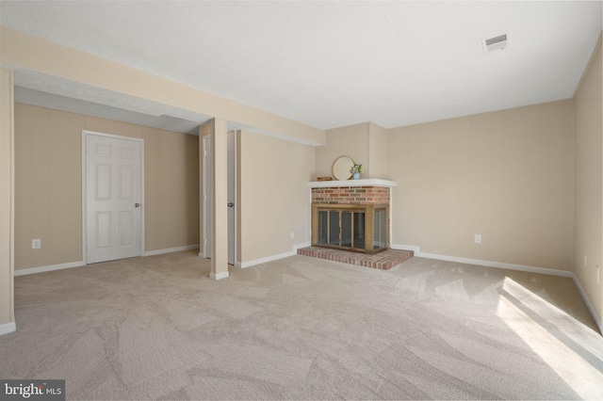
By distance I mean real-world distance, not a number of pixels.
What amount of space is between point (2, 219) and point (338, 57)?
2.90 m

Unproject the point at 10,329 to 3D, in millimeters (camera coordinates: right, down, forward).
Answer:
(-2149, 958, 2133)

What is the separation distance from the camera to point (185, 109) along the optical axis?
315 centimetres

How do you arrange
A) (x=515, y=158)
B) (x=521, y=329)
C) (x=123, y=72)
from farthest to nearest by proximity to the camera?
(x=515, y=158)
(x=123, y=72)
(x=521, y=329)

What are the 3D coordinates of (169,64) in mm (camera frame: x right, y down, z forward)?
(-1213, -1248, 2645)

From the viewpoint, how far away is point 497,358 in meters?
1.79

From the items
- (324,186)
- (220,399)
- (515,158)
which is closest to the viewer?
(220,399)

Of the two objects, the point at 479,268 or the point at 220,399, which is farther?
the point at 479,268

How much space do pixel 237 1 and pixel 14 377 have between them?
8.31ft

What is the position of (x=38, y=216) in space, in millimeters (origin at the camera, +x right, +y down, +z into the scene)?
(-3532, 221, 3869)

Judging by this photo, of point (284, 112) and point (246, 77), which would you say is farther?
point (284, 112)

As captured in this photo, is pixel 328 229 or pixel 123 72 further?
pixel 328 229

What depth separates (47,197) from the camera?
12.9 ft

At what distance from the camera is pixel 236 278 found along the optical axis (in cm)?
359

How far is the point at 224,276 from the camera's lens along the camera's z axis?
360cm

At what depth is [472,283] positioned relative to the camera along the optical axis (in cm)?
331

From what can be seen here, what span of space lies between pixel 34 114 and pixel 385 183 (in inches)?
200

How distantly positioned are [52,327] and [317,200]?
3911mm

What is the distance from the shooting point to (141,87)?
2.79 metres

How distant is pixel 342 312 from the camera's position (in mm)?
2521

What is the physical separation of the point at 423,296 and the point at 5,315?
350 cm

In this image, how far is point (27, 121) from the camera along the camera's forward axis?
3.77m

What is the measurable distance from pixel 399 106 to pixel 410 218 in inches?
76.2
